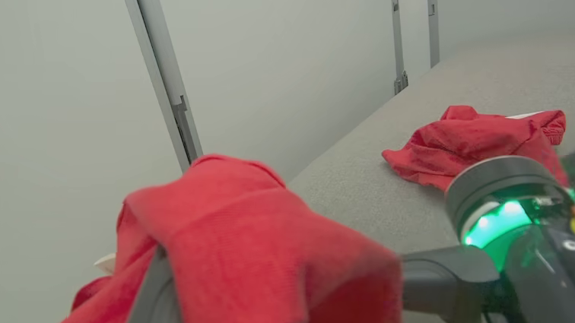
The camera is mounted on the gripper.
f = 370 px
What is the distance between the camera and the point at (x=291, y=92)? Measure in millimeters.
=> 1086
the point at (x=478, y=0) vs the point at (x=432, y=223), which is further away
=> point at (x=478, y=0)
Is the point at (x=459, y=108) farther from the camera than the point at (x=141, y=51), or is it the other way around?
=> point at (x=141, y=51)
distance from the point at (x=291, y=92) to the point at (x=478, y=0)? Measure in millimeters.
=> 752
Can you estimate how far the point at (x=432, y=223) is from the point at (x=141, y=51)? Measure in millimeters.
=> 569
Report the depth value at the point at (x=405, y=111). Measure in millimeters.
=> 799
